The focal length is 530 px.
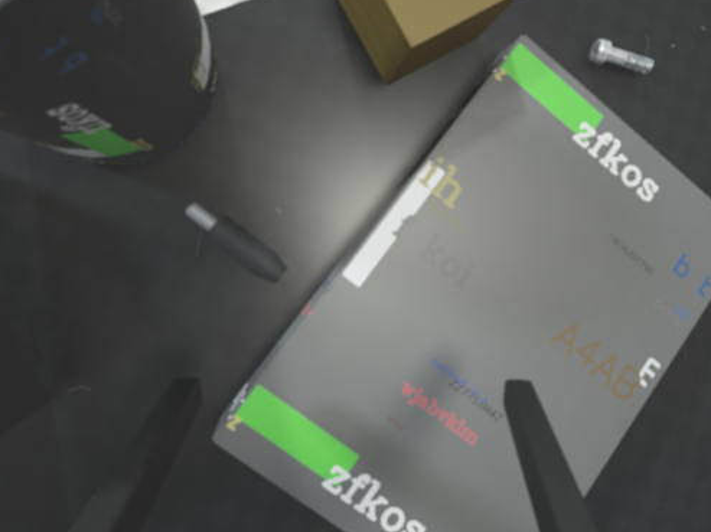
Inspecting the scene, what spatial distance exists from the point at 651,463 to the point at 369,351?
134mm

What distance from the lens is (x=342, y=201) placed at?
0.195m

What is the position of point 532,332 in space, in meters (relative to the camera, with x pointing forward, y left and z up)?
(0.184, -0.063, -0.023)

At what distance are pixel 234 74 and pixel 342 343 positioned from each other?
103mm

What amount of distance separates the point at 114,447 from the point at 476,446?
12.3cm

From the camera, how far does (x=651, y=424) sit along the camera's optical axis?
215mm

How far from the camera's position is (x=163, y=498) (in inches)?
7.65

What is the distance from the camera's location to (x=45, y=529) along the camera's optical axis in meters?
0.191

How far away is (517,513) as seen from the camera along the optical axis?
0.187 metres

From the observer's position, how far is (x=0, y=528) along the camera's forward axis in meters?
0.189

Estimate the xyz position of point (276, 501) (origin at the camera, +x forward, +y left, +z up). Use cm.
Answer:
(19.9, 2.8, -8.3)

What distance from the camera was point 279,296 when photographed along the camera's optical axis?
0.195 m

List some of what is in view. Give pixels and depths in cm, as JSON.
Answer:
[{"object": "plug", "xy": [238, 244], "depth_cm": 18.1}, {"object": "bolt", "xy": [617, 56], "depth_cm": 19.7}, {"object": "book", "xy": [475, 304], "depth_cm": 18.1}]

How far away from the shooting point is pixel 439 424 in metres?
0.182

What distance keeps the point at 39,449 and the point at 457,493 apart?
0.140m
